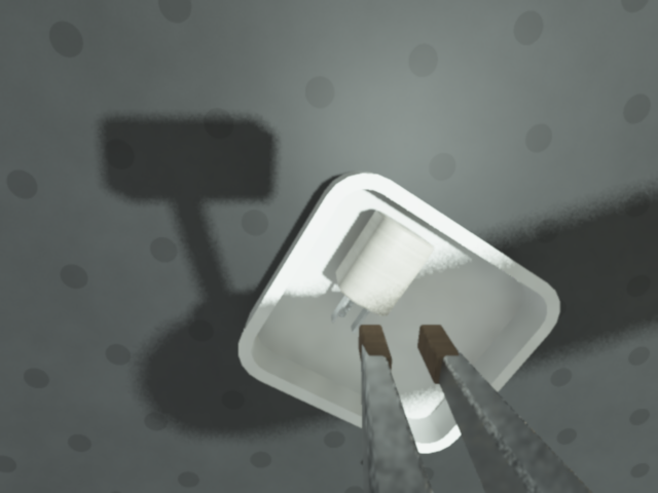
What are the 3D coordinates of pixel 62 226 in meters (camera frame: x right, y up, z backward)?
(-0.145, 0.011, -0.176)

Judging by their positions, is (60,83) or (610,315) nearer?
(60,83)

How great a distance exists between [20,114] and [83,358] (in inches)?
5.52

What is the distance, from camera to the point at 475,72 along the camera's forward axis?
16.5 centimetres

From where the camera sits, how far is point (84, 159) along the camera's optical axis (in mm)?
167

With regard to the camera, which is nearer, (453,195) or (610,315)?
(453,195)

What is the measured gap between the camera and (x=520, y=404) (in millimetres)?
226

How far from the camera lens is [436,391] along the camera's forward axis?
21.6 cm

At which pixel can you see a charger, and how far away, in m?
[379,267], 0.150 m

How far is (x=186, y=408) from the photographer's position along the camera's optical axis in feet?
0.699

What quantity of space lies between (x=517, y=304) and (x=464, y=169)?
92 mm

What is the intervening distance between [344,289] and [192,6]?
15.1 centimetres

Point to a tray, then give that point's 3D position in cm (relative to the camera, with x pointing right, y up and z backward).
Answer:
(437, 295), at (6.6, -3.0, -19.6)

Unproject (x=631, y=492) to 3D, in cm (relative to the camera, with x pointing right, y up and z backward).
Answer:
(24.1, -19.6, -25.7)

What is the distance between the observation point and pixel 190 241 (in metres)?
0.182

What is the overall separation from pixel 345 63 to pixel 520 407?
0.819 ft

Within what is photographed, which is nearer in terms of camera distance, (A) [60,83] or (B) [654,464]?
(A) [60,83]

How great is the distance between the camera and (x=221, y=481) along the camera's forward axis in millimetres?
232

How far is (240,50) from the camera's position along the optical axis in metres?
0.157
